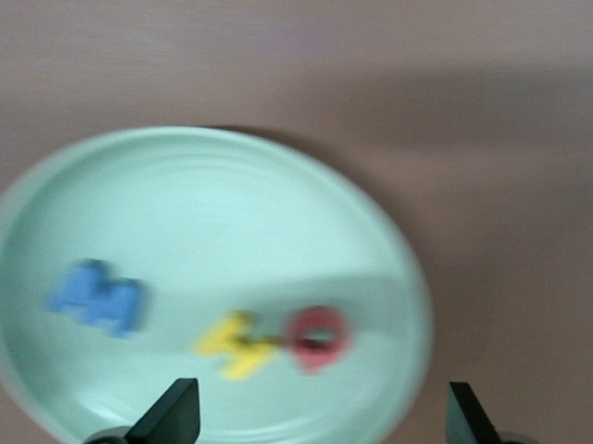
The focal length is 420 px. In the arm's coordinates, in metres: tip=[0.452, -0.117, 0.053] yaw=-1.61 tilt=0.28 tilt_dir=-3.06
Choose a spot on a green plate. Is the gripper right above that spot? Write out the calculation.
Green plate: pixel (228, 222)
Going straight down, the gripper lands at: (326, 327)
Error right in the picture ≈ -0.043 m
Error up in the picture ≈ 0.056 m
Picture right, in the arm's axes = (cos(yaw), sin(yaw)) = (cos(-1.61), sin(-1.61)) = (-0.039, -0.999)
Picture up, in the arm's axes = (-sin(yaw), cos(yaw)) = (0.999, -0.039)
Move = error right × picture right + error up × picture up = -0.043 × (-0.039, -0.999) + 0.056 × (0.999, -0.039) = (0.058, 0.041) m
Target = tip + move = (0.452, -0.117) + (0.058, 0.041) = (0.510, -0.076) m
Distance to move = √(0.058² + 0.041²) = 0.071 m
Lined up (within 0.02 m)? 0.071 ≥ 0.02, so no
